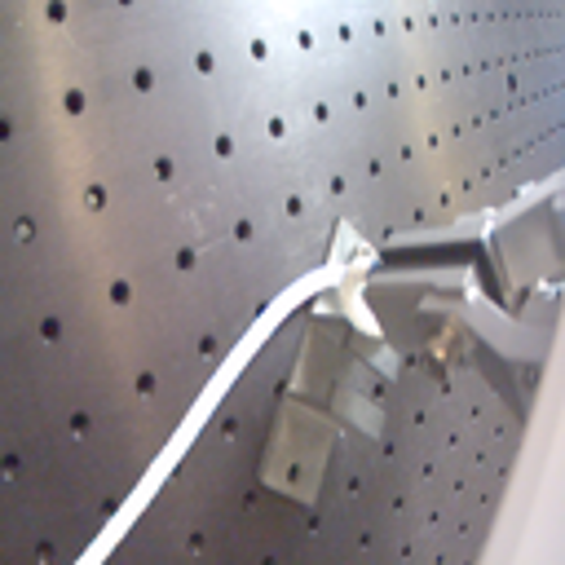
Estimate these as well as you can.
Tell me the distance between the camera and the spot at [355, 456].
20.3 centimetres.
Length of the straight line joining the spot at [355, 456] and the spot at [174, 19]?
15.7 centimetres.
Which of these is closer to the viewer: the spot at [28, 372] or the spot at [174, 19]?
The spot at [28, 372].
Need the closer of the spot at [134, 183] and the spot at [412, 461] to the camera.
The spot at [134, 183].
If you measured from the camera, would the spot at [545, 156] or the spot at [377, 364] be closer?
The spot at [377, 364].
